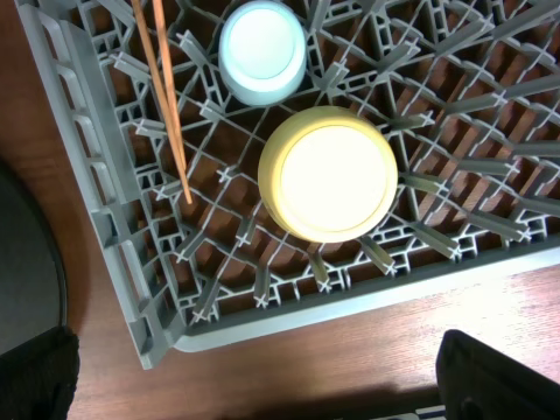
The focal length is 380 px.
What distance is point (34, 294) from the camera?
39.9 cm

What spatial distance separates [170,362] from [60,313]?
0.134 metres

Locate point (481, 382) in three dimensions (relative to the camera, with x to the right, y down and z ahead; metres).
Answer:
(0.041, 0.035, 0.080)

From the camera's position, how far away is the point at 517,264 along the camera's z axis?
0.377 meters

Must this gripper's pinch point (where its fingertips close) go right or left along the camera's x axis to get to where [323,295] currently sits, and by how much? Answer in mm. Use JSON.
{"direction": "right", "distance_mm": 50}

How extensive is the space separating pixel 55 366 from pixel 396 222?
33.8 centimetres

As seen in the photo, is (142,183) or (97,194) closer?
(97,194)

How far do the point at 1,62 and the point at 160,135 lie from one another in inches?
7.28

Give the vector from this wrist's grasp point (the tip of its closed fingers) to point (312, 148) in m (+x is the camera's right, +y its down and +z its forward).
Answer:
(0.030, -0.080, 0.190)

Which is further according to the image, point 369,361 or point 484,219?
point 369,361

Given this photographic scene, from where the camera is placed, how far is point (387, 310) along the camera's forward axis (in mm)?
411

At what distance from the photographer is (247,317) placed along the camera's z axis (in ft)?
1.267

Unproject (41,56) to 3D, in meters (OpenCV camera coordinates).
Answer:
(-0.178, -0.115, 0.269)

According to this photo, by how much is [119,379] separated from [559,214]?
481mm

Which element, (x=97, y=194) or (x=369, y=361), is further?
(x=369, y=361)

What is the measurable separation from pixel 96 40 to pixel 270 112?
7.01 inches

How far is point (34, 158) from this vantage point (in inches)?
14.95

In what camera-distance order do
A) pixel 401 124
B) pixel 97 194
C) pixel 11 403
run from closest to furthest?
pixel 11 403
pixel 97 194
pixel 401 124

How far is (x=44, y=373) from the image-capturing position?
0.078m

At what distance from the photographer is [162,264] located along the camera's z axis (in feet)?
1.241

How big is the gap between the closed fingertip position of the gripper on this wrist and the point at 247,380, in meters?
0.366

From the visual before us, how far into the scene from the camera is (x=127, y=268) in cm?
33.5

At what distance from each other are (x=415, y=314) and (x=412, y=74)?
0.803 feet

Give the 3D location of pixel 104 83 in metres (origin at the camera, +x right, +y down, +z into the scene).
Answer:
(-0.167, -0.121, 0.348)

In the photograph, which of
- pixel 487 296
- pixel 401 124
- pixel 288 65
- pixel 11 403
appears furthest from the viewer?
pixel 487 296

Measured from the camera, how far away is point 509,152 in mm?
380

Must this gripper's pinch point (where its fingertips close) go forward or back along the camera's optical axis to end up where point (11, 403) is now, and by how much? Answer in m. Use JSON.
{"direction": "back", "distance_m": 0.027}
